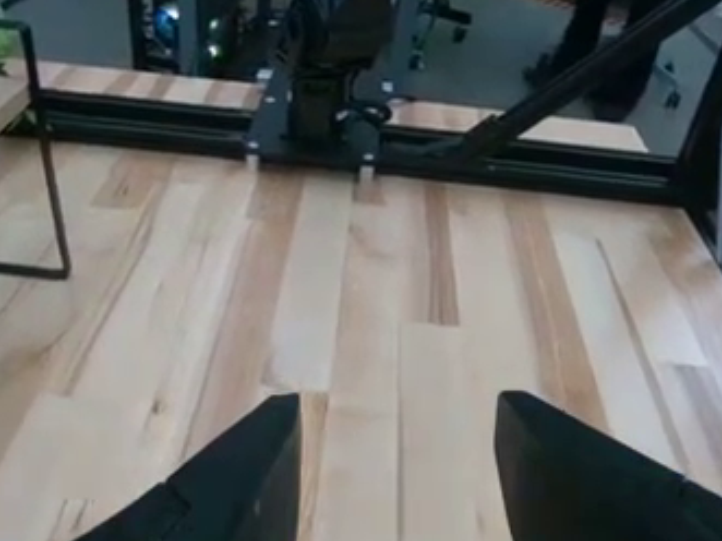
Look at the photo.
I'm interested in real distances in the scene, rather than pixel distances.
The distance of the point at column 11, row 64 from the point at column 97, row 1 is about 131.4 inches.
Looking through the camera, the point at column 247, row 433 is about 3.4 inches away.
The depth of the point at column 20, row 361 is 17.7 inches.
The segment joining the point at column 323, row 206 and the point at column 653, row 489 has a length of 23.0 inches.
